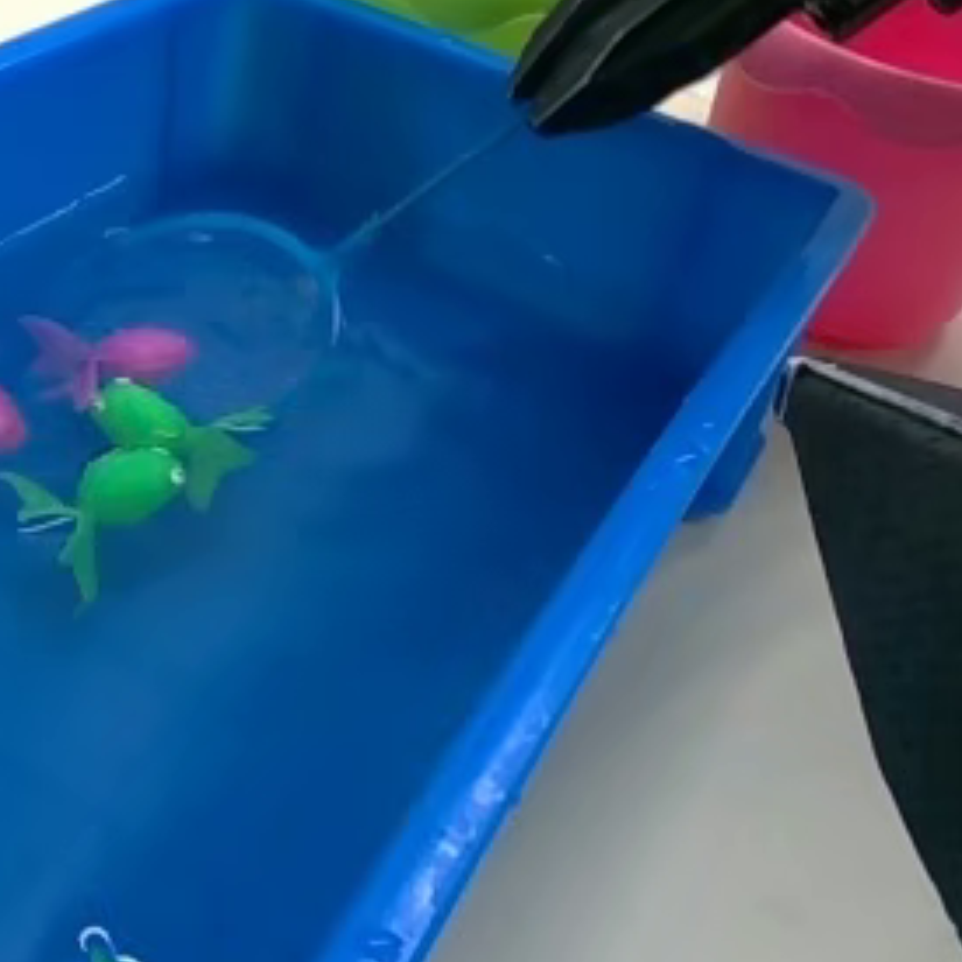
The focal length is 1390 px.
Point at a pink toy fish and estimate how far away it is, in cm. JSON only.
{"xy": [138, 355], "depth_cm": 36.2}
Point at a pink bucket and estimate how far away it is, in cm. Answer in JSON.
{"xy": [939, 113], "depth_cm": 35.5}
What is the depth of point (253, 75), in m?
0.415
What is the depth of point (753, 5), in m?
0.311
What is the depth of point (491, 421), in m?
0.366
